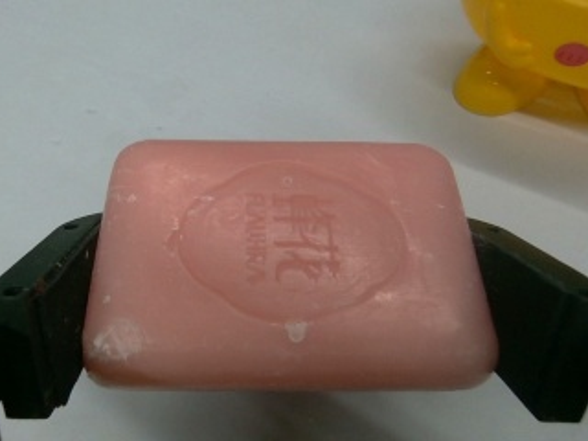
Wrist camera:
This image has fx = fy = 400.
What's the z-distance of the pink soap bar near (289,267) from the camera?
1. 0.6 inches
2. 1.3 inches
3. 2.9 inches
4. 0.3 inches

3

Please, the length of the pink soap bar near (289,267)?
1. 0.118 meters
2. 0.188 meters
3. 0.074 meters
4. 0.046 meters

3

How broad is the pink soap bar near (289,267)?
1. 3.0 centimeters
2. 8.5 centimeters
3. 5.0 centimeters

3

